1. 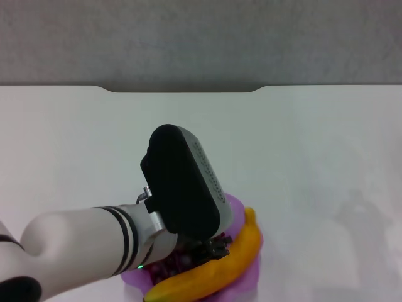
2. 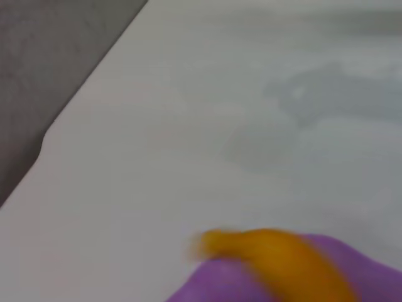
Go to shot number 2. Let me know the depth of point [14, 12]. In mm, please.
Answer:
484 millimeters
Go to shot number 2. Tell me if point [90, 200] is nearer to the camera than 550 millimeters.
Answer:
yes
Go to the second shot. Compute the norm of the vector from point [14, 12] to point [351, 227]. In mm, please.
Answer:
459 millimeters
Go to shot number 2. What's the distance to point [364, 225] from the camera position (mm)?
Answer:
308 millimeters
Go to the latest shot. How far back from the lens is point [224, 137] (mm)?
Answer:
411 millimeters
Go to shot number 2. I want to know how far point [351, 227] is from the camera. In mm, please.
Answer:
311 millimeters
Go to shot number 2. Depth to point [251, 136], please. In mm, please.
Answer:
401 millimeters
